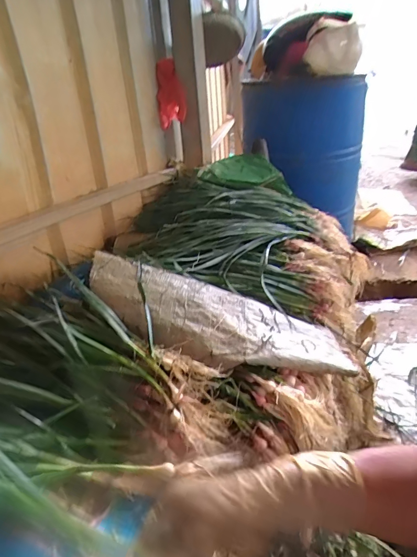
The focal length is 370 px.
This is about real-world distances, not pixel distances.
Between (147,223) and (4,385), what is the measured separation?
2.475ft

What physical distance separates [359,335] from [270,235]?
415 millimetres

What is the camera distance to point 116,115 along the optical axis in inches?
43.87

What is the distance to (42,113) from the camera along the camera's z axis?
2.804 feet

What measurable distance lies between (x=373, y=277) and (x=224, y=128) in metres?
1.465

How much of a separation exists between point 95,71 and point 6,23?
0.936ft

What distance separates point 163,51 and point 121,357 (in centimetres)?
115.0

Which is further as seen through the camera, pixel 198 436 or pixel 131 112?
pixel 131 112

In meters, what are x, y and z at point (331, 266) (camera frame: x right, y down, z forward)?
(0.298, -0.028, 0.886)

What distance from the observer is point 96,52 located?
1017 millimetres

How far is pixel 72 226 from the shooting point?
1.020 metres

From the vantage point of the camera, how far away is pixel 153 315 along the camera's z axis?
626 mm

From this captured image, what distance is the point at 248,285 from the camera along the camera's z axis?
791 mm

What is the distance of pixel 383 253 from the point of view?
194.8cm

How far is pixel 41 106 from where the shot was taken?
33.58 inches

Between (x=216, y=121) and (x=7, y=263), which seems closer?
(x=7, y=263)

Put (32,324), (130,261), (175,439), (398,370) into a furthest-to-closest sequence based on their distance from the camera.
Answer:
(398,370) → (130,261) → (32,324) → (175,439)

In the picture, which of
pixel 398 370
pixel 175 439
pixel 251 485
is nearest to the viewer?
pixel 251 485

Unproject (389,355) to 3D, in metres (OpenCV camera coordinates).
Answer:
(0.588, 0.249, 1.191)

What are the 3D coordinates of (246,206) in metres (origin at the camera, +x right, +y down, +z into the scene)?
(0.107, -0.203, 1.036)

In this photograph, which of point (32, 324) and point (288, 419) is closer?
point (288, 419)

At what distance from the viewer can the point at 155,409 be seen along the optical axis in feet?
1.747

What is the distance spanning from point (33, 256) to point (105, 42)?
27.25 inches
